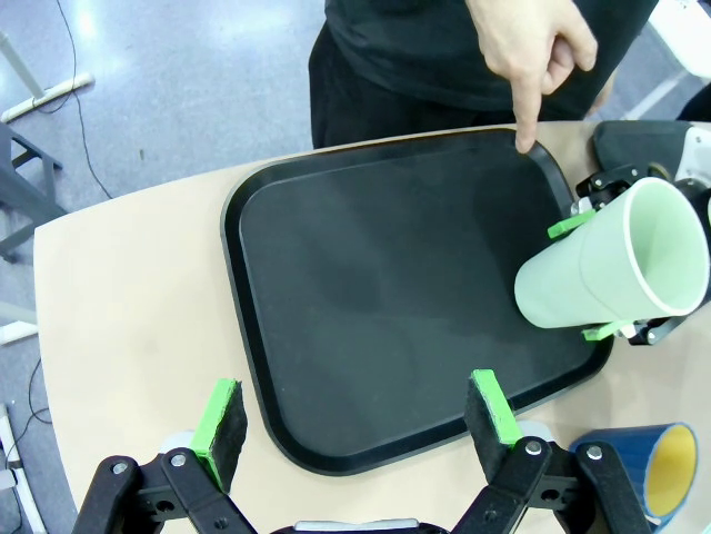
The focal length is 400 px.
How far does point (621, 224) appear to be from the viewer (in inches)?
7.47

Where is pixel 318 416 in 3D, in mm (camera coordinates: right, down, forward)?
(-28, 112, 304)

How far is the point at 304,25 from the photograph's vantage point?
152.0cm

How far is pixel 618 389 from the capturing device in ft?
1.14

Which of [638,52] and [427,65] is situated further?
[638,52]

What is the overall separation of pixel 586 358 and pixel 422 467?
0.19 meters

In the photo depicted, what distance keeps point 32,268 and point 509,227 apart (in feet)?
4.99

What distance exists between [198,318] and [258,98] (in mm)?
1294

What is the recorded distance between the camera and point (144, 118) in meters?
1.30

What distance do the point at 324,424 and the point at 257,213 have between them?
0.18 metres

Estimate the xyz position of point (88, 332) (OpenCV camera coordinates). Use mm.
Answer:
(-230, 50, 294)

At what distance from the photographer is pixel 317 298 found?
1.073ft

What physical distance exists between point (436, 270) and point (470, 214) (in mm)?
69

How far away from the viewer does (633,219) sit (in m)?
0.23

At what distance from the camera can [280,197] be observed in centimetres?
34.5

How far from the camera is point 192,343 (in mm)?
306

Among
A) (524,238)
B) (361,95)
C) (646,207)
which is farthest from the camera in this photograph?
(361,95)

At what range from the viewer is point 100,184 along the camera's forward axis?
1.22 metres

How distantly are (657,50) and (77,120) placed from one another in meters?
3.51

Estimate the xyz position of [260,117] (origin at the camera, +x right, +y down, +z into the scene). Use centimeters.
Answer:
(-34.0, -57.0, 136.2)

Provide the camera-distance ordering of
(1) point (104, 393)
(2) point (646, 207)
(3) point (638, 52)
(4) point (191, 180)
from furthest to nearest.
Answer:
(3) point (638, 52)
(4) point (191, 180)
(1) point (104, 393)
(2) point (646, 207)

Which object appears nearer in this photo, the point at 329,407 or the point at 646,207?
the point at 646,207
